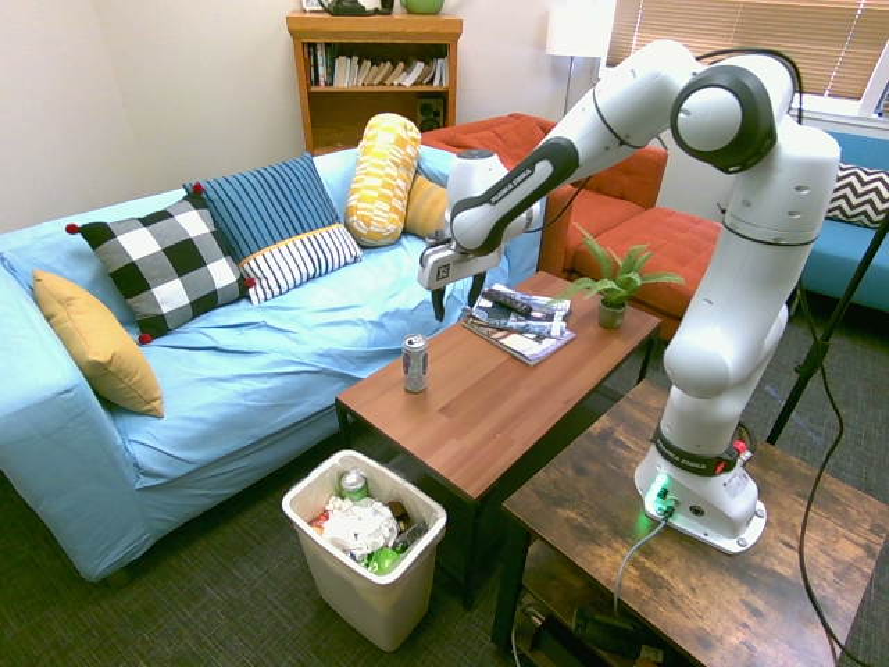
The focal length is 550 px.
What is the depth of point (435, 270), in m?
1.047
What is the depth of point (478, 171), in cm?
95.3
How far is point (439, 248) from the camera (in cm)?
104.5
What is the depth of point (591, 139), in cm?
76.5
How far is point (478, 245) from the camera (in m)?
0.895
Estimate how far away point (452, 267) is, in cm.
107.4
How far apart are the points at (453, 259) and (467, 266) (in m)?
0.047
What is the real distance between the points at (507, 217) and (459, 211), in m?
0.087
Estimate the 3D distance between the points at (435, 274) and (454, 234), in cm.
15.6
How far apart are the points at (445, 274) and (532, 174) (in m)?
0.319
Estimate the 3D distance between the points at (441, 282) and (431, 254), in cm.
6.5
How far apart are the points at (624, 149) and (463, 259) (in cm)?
39.6
